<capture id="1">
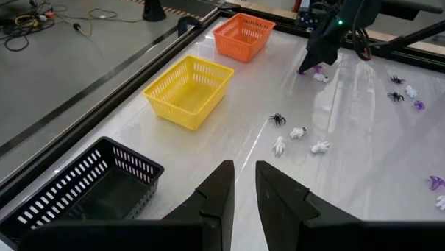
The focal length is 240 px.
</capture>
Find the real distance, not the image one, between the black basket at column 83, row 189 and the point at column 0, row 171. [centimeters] Around 148.2 centimeters
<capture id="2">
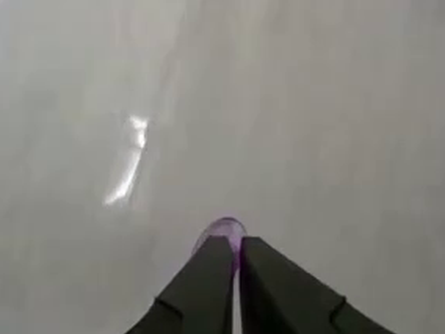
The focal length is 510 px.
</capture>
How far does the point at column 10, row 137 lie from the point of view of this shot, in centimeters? Around 18.2 centimeters
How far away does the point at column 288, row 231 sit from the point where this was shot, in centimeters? Around 21.5 centimeters
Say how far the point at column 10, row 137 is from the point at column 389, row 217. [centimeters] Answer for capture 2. Around 16.3 centimeters
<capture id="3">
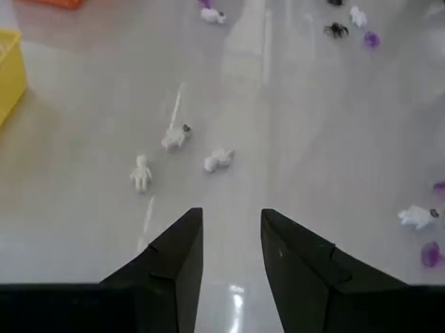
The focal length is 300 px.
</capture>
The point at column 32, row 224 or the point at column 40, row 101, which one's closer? The point at column 32, row 224
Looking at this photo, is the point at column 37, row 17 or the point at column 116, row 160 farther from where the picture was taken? The point at column 37, row 17
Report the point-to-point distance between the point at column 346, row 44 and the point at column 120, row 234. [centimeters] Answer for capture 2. Around 13.1 centimeters
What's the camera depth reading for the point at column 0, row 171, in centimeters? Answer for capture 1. Around 135.1 centimeters
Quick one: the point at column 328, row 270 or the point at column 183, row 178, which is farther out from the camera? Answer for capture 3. The point at column 183, row 178
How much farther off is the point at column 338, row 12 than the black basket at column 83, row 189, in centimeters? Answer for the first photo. Around 10.4 centimeters
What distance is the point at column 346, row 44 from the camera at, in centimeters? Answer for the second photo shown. Around 23.2 centimeters
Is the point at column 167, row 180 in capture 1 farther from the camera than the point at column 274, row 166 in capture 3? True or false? True
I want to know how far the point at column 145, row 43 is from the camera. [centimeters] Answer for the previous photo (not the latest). Around 20.1 centimeters
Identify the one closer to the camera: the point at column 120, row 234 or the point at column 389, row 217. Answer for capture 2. The point at column 120, row 234
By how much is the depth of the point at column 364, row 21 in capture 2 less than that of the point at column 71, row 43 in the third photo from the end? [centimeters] 209.9 centimeters
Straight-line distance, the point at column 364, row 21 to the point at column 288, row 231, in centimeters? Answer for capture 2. Around 10.3 centimeters
